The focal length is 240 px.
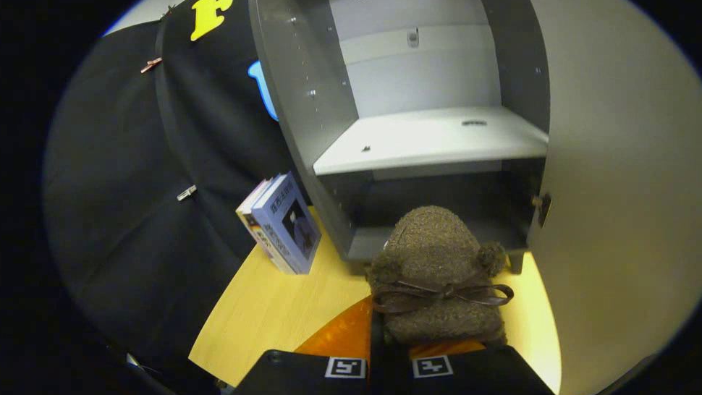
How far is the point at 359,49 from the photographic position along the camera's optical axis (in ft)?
1.44

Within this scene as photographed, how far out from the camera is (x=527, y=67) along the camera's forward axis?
0.23 m

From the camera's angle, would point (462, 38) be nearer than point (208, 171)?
Yes

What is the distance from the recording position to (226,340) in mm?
426

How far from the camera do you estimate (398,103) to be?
49.7 centimetres

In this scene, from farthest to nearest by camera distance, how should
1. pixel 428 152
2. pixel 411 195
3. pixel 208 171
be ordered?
pixel 208 171, pixel 411 195, pixel 428 152

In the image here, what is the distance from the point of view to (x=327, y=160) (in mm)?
342

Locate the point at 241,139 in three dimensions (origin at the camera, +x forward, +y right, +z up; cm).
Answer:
(71.5, -37.3, 21.6)

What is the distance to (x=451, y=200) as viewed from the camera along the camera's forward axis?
0.49 m

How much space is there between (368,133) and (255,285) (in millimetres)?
550

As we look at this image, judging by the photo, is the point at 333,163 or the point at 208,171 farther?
the point at 208,171

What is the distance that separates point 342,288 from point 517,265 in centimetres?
39.4

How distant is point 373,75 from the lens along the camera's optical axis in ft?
1.54

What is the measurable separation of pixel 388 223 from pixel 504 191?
277 millimetres

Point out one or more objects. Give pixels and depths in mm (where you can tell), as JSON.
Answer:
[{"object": "brown fuzzy shoe", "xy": [434, 253]}, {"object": "grey shoe cabinet", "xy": [297, 94], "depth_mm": 302}, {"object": "yellow wooden table", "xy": [268, 304], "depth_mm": 522}, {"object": "cabinet door", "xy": [629, 181]}]

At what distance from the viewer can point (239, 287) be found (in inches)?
23.71

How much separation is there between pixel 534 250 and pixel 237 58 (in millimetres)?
955

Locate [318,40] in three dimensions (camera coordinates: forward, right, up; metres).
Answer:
(0.346, -0.076, 0.330)
